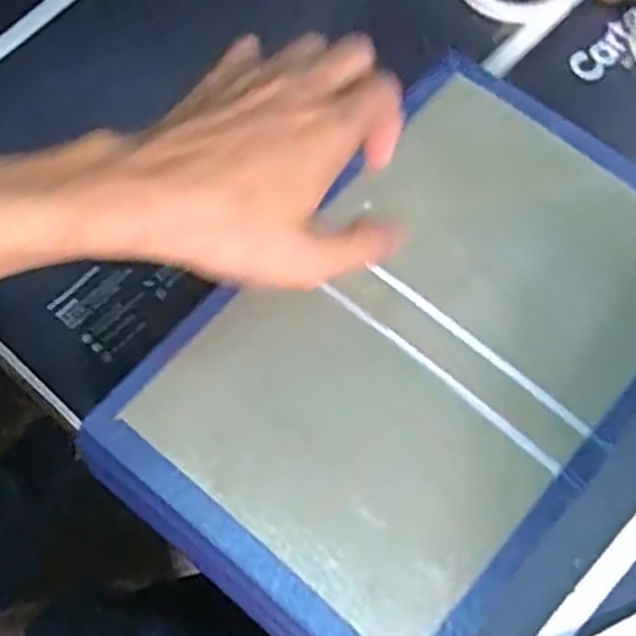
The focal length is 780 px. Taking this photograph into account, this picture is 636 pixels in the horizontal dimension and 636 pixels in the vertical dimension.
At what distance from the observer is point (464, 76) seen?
51.5 centimetres

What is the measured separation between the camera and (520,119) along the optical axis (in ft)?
1.652

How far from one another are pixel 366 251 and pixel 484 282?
0.138 m

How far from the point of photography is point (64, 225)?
29.4cm

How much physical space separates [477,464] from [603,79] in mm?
409

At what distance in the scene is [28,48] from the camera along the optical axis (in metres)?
0.623

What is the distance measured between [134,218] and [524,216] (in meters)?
0.253

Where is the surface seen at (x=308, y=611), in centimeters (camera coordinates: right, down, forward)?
(-0.6, 14.5, 37.3)

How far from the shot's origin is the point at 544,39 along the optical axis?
2.314 ft

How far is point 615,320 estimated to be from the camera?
45.8cm

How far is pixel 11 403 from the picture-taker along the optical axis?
1349 millimetres

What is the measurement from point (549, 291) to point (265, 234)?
0.658 feet

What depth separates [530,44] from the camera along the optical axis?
70.4cm

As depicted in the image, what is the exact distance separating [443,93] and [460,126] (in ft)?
0.084

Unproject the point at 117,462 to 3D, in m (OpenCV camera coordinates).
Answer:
(-0.106, 0.076, 0.390)

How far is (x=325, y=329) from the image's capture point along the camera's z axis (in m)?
0.431

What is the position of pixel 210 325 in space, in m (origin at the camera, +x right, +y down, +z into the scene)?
(-0.060, 0.006, 0.420)

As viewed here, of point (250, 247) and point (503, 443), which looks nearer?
point (250, 247)

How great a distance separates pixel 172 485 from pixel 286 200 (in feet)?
0.524
